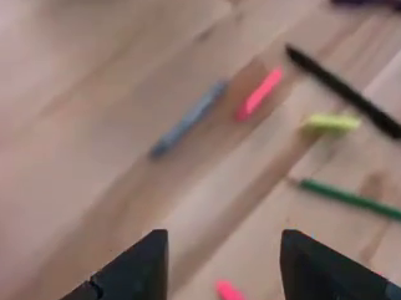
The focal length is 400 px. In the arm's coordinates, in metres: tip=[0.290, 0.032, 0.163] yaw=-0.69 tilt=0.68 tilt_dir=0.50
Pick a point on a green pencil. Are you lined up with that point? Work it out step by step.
Green pencil: pixel (375, 206)
Where the gripper would land if it went straight down: (135, 277)
Offset right in the picture: about 0.203 m
Offset up in the picture: about 0.061 m
Picture right, in the arm's axes = (cos(yaw), sin(yaw)) = (cos(-0.69), sin(-0.69)) = (0.771, -0.637)
Picture up, in the arm's axes = (-sin(yaw), cos(yaw)) = (0.637, 0.771)
Move = offset right * picture right + offset up * picture up = 0.203 * (0.771, -0.637) + 0.061 * (0.637, 0.771) = (0.195, -0.082) m
Target = tip + move = (0.290, 0.032) + (0.195, -0.082) = (0.485, -0.050) m
Distance to move = sqrt(0.195^2 + (-0.082)^2) = 0.212 m
Lined up (within 0.02 m)? 0.212 >= 0.02, so no
